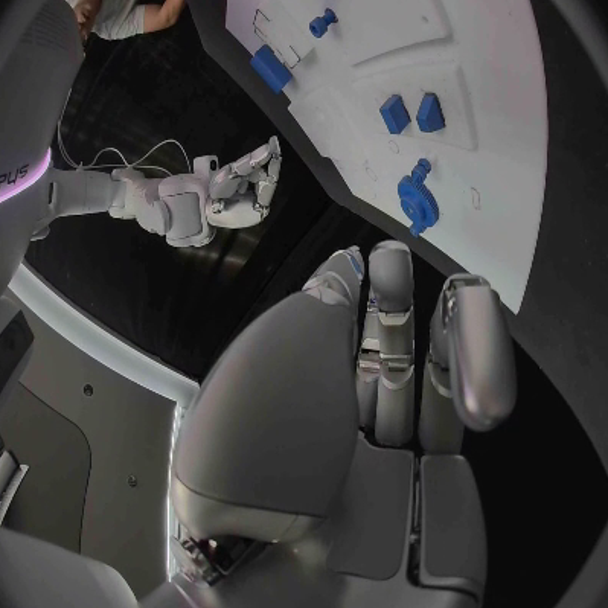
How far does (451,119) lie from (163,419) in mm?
1496

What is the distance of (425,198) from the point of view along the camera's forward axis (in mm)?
196

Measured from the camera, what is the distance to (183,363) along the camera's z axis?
1.279m

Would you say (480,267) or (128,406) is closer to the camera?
(480,267)

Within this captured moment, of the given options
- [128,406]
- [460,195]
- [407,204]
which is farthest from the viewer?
[128,406]

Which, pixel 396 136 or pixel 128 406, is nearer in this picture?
pixel 396 136

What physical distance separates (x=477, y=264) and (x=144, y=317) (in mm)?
1448

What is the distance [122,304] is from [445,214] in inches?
57.97

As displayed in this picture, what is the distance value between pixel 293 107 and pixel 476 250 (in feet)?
1.069

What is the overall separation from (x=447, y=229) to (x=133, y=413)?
1493 mm

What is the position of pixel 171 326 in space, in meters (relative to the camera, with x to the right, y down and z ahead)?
(-0.793, 0.104, 1.084)

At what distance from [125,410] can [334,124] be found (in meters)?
1.437

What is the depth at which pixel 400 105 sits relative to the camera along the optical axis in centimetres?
12.9

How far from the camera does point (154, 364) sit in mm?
1170

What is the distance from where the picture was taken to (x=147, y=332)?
43.29 inches

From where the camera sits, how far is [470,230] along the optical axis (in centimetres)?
17.2

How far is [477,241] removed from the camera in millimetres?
170

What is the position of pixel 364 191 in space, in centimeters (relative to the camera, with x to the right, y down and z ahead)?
(11.4, -17.0, 35.8)

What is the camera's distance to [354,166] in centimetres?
31.3

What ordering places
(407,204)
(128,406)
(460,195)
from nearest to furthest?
(460,195), (407,204), (128,406)

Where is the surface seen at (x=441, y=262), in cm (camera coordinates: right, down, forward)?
(23.2, -5.7, 30.3)

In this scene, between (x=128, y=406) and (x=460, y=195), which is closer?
(x=460, y=195)

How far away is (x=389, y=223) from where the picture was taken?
393 millimetres
